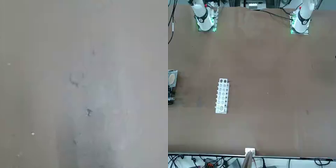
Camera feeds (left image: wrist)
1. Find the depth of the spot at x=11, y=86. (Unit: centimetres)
Approximately 23.5cm
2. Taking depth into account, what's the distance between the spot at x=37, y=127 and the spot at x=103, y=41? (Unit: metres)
Approximately 0.110m
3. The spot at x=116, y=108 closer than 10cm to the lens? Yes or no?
No
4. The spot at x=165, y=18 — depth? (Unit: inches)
Approximately 9.9in
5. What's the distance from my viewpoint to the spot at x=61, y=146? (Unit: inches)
Approximately 8.5in
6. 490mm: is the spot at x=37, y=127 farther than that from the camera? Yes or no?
No
